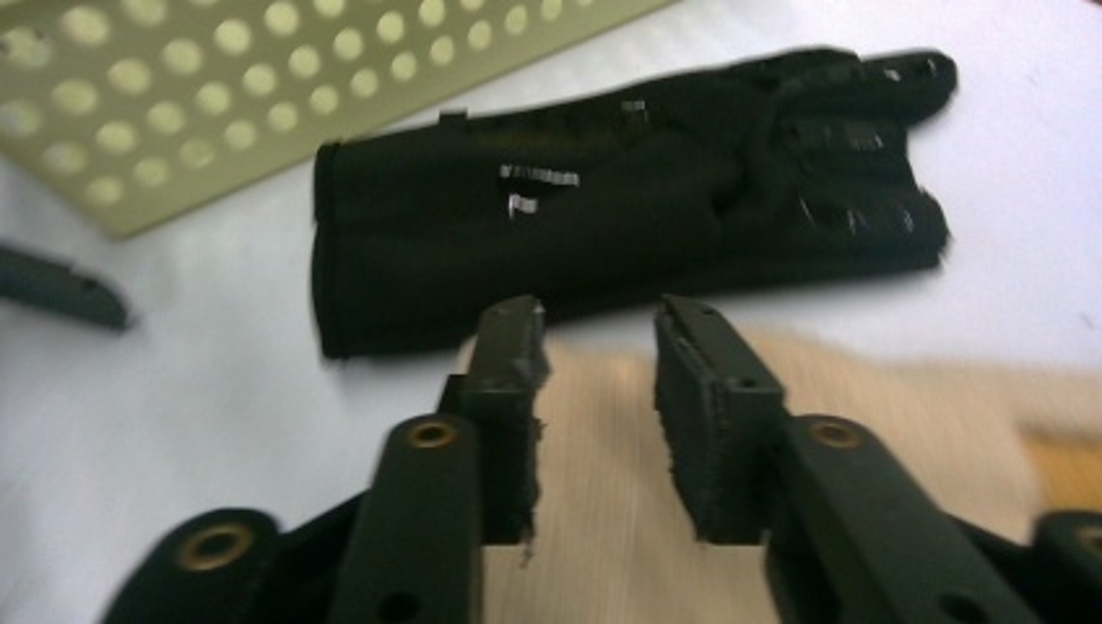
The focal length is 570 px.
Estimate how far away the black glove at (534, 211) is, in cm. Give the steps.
Real span ≈ 19.7 cm
Edge pixels: (316, 247), (906, 152)
Span in the image = sqrt((906 - 316)^2 + (247 - 152)^2) = 598 px
Depth = focal length * real span / span in the image = 570 * 19.7 / 598 = 18.8 cm
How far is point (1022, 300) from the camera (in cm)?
16.8
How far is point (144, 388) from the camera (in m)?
0.172
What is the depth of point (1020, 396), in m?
0.146
